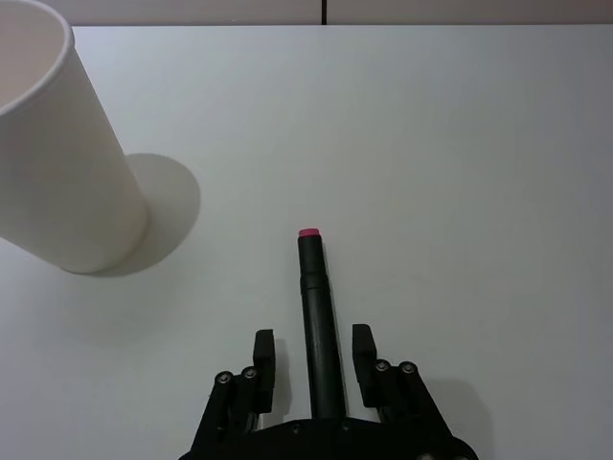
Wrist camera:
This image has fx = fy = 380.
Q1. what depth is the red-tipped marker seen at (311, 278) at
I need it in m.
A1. about 0.213 m

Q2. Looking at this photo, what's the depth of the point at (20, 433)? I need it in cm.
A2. about 19.5 cm

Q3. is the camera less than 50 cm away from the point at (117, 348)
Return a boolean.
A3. true

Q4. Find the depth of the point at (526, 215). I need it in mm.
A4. about 249 mm

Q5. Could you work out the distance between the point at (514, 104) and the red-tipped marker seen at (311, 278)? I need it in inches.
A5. about 8.7 in

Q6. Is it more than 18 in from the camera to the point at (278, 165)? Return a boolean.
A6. false

